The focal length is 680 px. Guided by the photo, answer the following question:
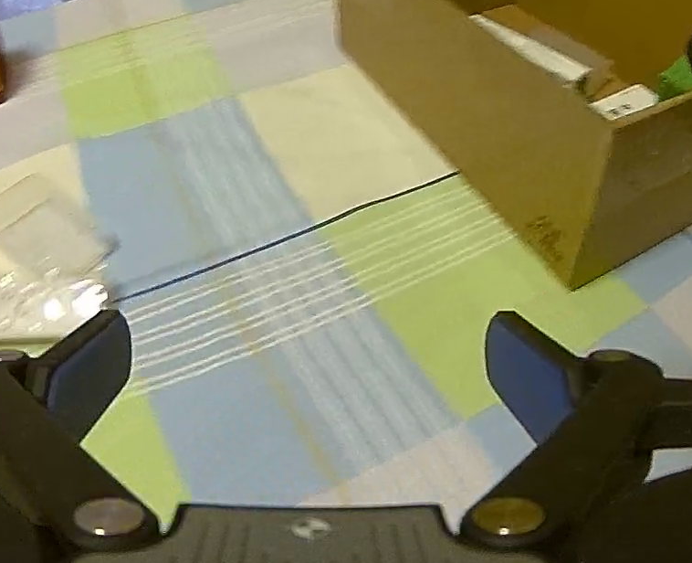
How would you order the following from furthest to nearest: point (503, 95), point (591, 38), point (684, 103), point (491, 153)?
point (591, 38), point (491, 153), point (503, 95), point (684, 103)

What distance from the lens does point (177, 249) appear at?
0.45 metres

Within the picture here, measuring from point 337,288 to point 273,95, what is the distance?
21.7 centimetres

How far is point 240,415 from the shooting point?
0.37 m

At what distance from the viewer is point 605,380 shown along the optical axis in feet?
0.31

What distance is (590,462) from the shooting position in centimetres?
7.6

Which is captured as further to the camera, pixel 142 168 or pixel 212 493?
pixel 142 168

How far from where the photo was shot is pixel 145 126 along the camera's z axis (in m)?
0.53

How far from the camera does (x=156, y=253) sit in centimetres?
44.4

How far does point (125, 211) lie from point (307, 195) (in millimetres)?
131

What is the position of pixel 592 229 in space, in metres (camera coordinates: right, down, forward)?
(0.143, -0.026, 0.378)

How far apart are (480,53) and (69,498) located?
38.7 centimetres

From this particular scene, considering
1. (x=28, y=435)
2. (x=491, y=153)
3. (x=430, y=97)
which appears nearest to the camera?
(x=28, y=435)

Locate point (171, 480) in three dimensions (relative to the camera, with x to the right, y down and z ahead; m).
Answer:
(-0.089, 0.106, 0.340)

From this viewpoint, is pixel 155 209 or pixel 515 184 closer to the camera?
pixel 515 184

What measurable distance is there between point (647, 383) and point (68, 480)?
78 mm

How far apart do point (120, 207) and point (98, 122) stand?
0.369 feet

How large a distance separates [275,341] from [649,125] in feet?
0.79

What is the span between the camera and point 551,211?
15.89 inches

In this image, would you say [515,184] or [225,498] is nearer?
[225,498]

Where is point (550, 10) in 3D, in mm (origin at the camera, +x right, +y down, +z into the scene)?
(206, -260, 615)

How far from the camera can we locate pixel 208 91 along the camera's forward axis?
1.849 ft

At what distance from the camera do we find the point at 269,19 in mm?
649
